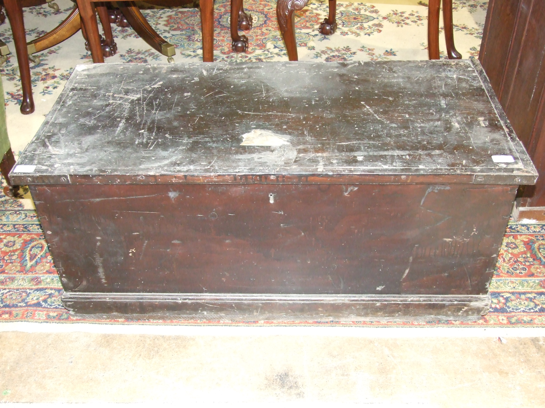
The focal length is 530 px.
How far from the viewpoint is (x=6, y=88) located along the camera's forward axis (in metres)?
2.59

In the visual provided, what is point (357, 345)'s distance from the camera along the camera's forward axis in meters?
1.48

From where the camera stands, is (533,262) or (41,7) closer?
(533,262)

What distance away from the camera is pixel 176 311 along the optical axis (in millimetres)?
1541

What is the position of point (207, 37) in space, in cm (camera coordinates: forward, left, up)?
(219, 27, 69)

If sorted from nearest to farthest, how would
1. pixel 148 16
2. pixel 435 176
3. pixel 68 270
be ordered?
pixel 435 176
pixel 68 270
pixel 148 16

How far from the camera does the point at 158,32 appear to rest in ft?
9.82

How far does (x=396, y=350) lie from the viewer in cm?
146

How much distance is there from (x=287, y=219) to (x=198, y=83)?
1.77 feet

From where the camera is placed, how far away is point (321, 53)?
276 centimetres

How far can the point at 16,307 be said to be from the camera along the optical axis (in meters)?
1.60

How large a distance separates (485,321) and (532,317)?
0.46ft

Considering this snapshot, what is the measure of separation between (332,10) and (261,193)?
1892 millimetres

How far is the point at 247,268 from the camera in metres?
1.45

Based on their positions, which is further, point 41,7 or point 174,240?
point 41,7

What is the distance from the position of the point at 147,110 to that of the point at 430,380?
3.48ft

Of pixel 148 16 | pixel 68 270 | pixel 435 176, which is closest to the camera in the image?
pixel 435 176

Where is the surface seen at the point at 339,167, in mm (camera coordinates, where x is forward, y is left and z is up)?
(1259, -158, 86)

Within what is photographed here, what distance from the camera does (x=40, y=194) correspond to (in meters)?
1.32

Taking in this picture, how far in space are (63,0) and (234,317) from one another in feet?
8.99

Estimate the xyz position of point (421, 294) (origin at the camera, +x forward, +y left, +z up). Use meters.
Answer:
(1.49, -0.42, -0.25)

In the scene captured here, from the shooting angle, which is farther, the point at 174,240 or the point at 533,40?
the point at 533,40

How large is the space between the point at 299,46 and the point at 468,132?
163cm
